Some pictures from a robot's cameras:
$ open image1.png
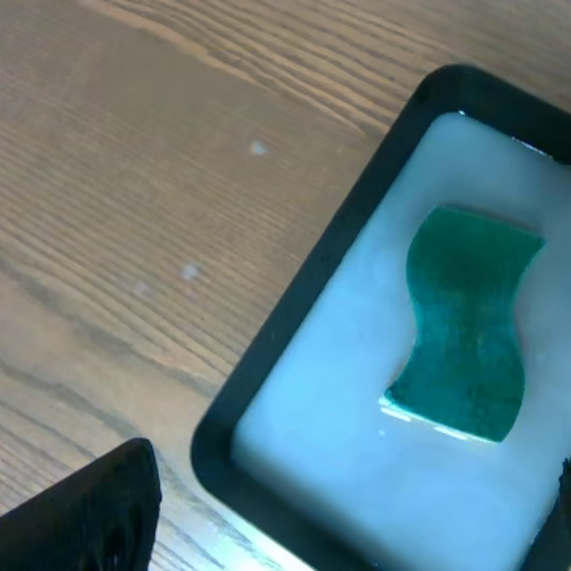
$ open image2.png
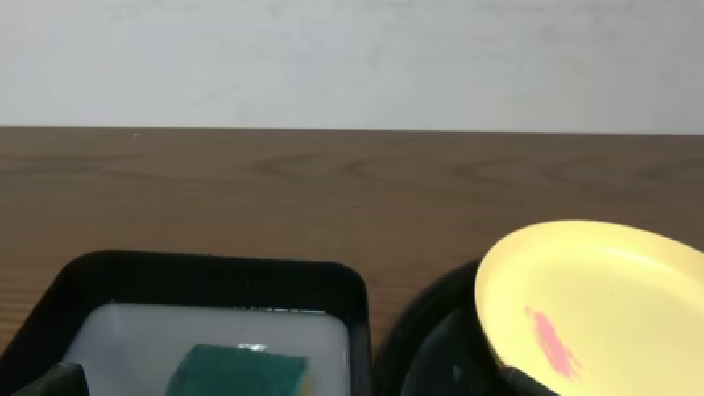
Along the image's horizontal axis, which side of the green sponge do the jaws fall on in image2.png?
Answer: Right.
